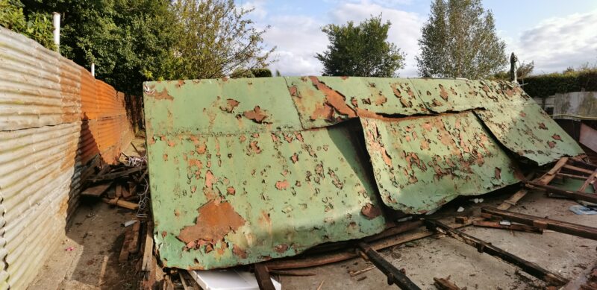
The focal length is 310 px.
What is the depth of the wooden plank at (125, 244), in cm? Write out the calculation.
Edge pixels: (131, 226), (122, 262)
Physical size ~ 37.0 cm
Apparent size = sqrt((131 - 122)**2 + (262 - 226)**2) = 37 px
Distance = focal length * physical size / apparent size = 310 * 37.0 / 37 = 310.0 cm
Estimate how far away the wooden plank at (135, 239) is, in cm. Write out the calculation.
Edge pixels: (138, 220), (132, 253)
Physical size ~ 32.7 cm
Apparent size = sqrt((138 - 132)**2 + (253 - 220)**2) = 34 px
Distance = focal length * physical size / apparent size = 310 * 32.7 / 34 = 298.1 cm
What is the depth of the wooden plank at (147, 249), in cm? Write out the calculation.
Edge pixels: (148, 222), (143, 271)
Physical size ~ 40.4 cm
Apparent size = sqrt((148 - 143)**2 + (271 - 222)**2) = 49 px
Distance = focal length * physical size / apparent size = 310 * 40.4 / 49 = 255.6 cm
